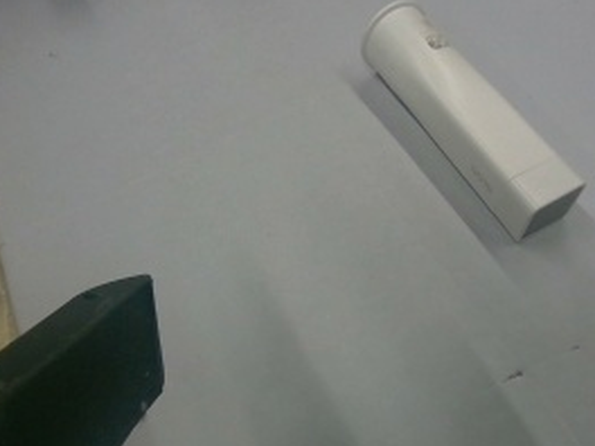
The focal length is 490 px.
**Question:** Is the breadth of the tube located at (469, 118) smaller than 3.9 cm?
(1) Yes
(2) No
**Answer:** 1

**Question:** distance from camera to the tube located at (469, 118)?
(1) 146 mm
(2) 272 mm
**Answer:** 1

